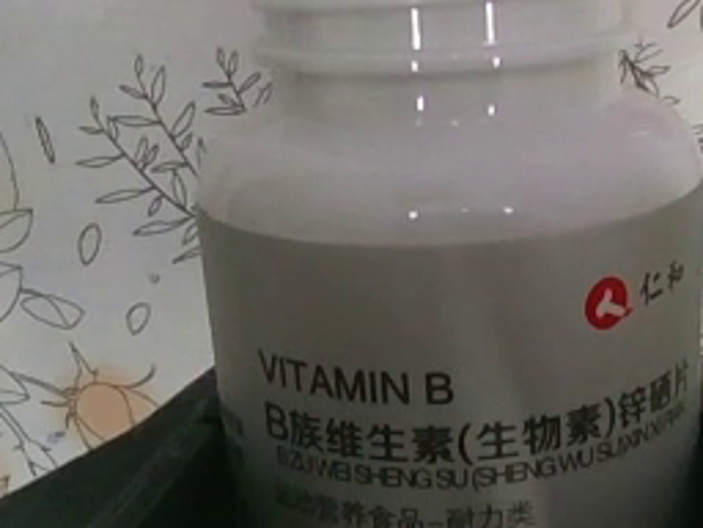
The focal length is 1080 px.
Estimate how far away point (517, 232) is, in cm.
8.6
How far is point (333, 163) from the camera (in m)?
0.089
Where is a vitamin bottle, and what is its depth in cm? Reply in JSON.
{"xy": [454, 226], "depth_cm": 8.6}
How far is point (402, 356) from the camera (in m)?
0.089
